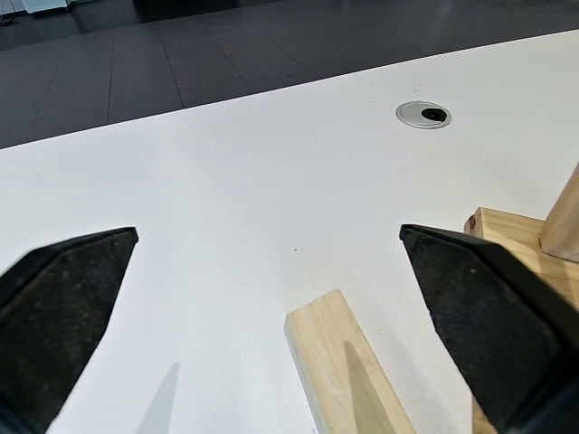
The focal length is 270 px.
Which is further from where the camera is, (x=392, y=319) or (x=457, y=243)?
(x=392, y=319)

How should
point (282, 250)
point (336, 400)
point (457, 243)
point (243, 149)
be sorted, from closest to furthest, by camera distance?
1. point (457, 243)
2. point (336, 400)
3. point (282, 250)
4. point (243, 149)

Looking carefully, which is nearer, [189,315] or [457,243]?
[457,243]

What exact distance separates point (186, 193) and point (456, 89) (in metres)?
0.408

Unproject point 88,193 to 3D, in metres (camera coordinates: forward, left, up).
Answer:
(0.294, 0.209, 0.035)

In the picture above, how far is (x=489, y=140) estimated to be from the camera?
319 mm

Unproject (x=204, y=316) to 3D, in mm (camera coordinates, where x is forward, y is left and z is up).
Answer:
(197, 58, -64)

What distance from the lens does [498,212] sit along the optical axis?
227 mm

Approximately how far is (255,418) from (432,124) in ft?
1.204

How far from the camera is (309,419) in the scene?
0.154 m

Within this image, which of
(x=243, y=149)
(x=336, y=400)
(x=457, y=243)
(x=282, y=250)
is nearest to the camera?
(x=457, y=243)

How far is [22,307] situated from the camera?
5.6cm

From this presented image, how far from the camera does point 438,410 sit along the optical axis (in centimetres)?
15.2

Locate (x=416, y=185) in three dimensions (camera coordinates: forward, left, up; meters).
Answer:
(0.275, -0.133, 0.041)

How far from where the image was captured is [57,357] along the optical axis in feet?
0.212

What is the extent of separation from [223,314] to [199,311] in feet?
0.058

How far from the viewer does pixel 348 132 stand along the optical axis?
13.59 inches

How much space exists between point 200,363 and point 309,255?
0.110 meters

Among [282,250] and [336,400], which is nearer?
[336,400]

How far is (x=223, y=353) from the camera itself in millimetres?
180

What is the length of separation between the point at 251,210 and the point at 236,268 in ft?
0.216

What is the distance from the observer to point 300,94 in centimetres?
41.8

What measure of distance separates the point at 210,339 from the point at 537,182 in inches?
13.11
